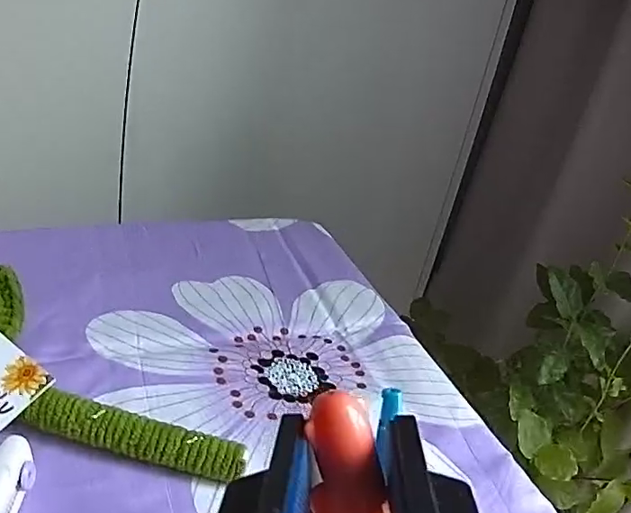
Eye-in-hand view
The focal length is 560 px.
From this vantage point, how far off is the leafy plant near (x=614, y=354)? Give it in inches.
20.5 inches
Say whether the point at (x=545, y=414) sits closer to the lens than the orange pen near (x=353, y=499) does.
no
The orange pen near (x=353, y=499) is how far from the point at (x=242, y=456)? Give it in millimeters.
167 millimeters
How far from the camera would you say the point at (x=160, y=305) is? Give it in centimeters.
38.5 centimeters
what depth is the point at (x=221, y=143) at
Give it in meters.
0.697 meters
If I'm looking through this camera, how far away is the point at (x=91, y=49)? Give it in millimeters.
559 millimeters
